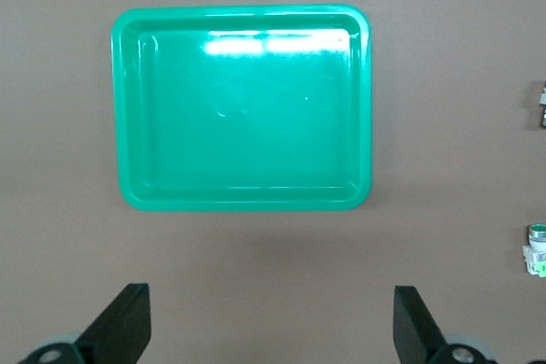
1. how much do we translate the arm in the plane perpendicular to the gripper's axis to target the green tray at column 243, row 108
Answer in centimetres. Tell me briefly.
Move the gripper 6.7 centimeters left and 6.7 centimeters up.
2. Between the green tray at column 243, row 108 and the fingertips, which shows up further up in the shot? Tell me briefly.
The green tray at column 243, row 108 is further up in the shot.
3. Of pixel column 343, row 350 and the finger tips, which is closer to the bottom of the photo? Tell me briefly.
Pixel column 343, row 350 is closer to the bottom edge than the finger tips.
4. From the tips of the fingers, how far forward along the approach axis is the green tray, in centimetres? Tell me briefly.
40.5 centimeters more.
